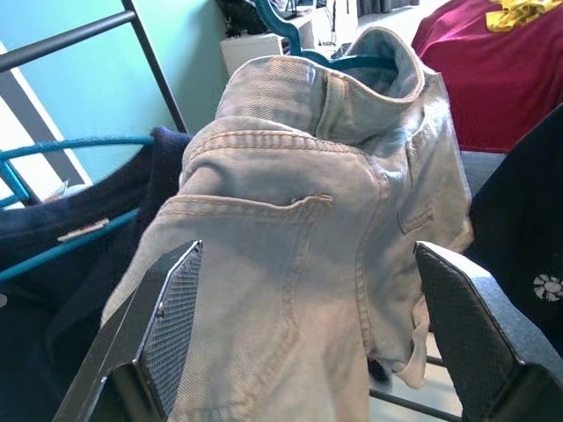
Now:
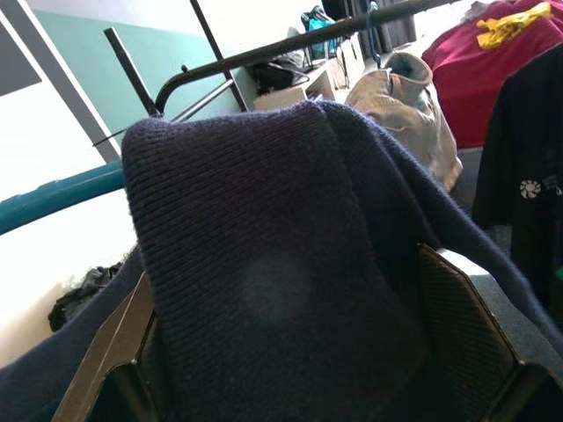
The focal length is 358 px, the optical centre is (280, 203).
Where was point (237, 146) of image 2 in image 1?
moved
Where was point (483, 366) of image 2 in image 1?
on the gripper
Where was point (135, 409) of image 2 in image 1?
on the gripper
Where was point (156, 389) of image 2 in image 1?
on the gripper
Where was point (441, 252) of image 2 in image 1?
on the gripper
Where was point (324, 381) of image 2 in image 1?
out of view
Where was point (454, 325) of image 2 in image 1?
on the gripper
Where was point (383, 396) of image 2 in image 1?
out of view
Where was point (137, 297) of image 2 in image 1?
on the gripper
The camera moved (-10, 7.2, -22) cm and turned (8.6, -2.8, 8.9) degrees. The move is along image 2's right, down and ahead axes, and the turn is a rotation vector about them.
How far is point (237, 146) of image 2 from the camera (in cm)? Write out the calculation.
Same point in image 1: it moved, so can't triangulate
Depth by eye ≈ 8.0 cm
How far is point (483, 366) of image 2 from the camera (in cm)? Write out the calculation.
Same point in image 1: it moves with the camera, so can't triangulate
Depth by eye ≈ 7.2 cm
